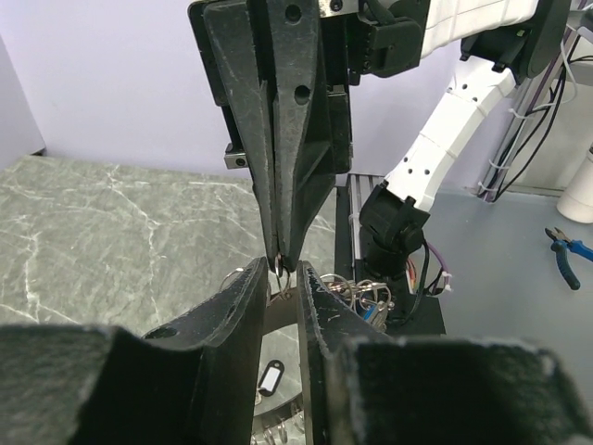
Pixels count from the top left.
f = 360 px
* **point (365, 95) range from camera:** 70.9 centimetres
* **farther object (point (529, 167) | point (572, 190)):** Point (529, 167)
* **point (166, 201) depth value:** 70.4 centimetres
